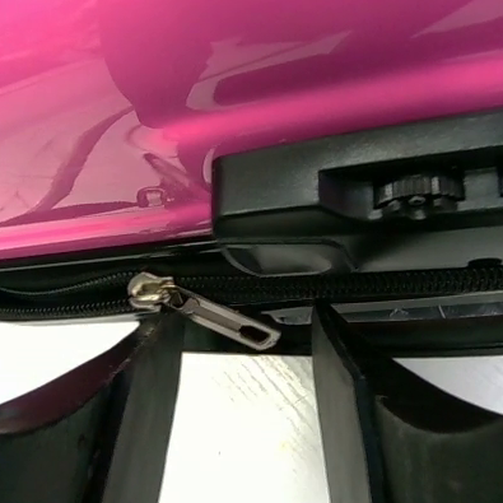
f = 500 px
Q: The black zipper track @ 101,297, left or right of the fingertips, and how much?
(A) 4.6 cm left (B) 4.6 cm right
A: A
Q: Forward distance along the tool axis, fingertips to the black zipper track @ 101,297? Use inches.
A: 0.3 in
